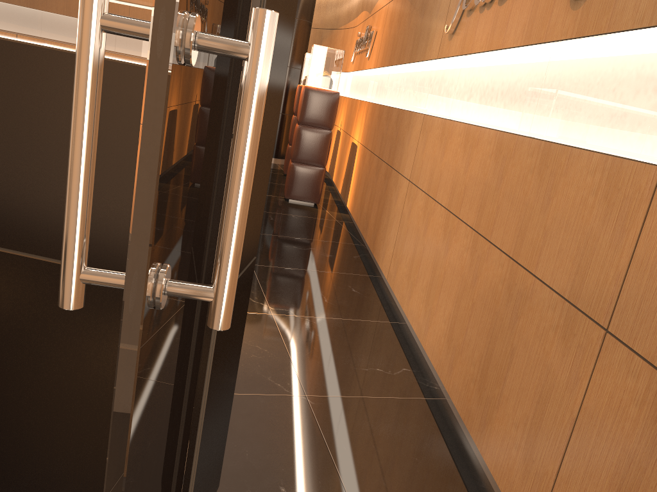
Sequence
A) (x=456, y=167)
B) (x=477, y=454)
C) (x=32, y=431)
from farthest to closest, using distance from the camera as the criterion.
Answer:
1. (x=456, y=167)
2. (x=477, y=454)
3. (x=32, y=431)

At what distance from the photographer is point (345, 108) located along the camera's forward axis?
9222mm

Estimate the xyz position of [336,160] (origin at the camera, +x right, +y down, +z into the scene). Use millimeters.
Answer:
(131, -1401, 9308)

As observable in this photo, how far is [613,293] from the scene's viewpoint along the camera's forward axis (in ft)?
5.74

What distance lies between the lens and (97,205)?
140 centimetres

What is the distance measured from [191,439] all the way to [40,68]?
3.32 feet

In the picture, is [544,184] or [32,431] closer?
[32,431]

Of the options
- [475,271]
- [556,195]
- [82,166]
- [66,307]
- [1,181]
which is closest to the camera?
[82,166]

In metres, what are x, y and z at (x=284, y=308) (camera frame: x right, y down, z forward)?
(-0.30, 0.43, 3.92)

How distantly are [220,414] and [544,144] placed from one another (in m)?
1.65

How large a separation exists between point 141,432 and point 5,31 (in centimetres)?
114

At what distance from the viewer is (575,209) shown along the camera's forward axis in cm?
203

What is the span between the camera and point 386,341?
371 centimetres

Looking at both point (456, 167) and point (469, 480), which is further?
point (456, 167)

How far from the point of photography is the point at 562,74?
7.53ft

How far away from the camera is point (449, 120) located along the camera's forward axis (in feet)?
12.0

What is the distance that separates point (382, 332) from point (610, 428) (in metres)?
2.22

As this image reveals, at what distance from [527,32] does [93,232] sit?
220cm

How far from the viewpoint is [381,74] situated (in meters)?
6.44

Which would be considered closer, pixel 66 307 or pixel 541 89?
pixel 66 307

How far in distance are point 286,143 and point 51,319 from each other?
31.0 ft

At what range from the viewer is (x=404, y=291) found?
4.06 m

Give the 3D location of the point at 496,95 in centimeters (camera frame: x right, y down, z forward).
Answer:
(87, -78, 295)
